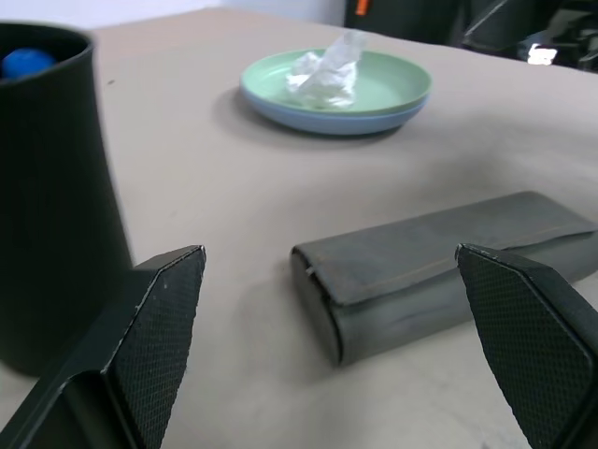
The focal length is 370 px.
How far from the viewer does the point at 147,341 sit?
0.216 feet

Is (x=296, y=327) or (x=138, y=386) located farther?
(x=296, y=327)

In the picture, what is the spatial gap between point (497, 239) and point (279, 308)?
10.6cm

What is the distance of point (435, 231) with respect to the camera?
6.98 inches

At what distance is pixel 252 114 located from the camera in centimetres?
34.4

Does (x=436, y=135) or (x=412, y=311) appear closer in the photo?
(x=412, y=311)

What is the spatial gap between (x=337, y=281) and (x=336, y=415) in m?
0.047

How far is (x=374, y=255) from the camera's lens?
159mm

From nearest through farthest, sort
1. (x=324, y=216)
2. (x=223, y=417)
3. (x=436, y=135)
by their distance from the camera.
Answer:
(x=223, y=417), (x=324, y=216), (x=436, y=135)

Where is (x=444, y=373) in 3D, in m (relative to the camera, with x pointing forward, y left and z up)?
(0.138, -0.055, -0.056)

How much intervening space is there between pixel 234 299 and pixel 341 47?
0.236 m

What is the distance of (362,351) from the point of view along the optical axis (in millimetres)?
139

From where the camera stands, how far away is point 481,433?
0.398 feet

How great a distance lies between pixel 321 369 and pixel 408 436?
0.036 meters

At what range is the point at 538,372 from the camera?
6.8 centimetres

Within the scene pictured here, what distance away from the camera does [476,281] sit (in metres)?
0.093

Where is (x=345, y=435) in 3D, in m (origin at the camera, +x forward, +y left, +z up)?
(0.121, -0.015, -0.069)
